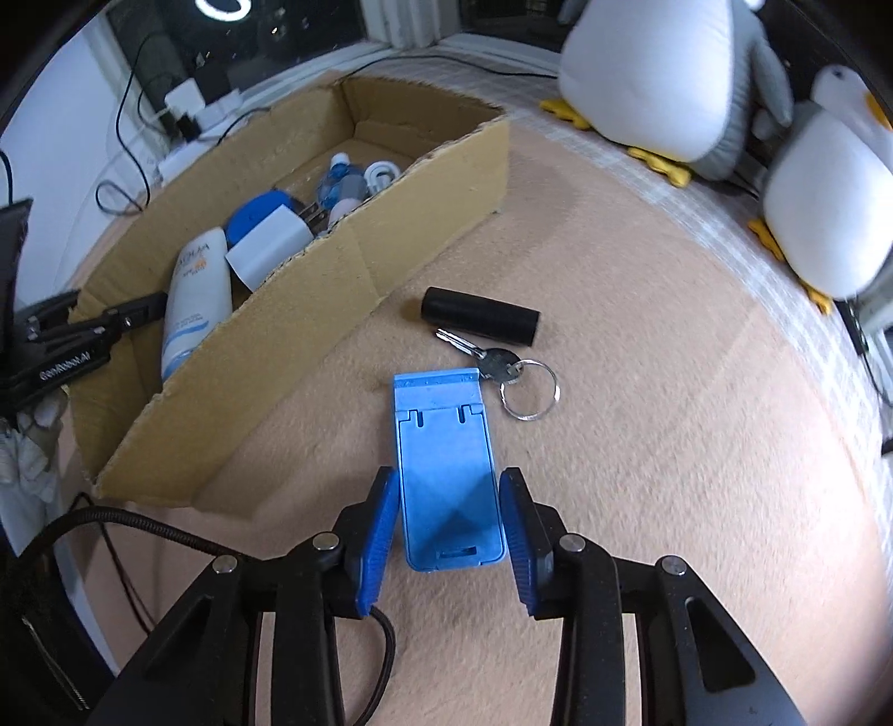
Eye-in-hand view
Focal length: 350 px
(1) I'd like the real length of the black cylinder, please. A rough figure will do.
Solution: around 5 cm
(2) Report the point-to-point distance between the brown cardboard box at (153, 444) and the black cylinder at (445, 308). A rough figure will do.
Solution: About 13 cm.
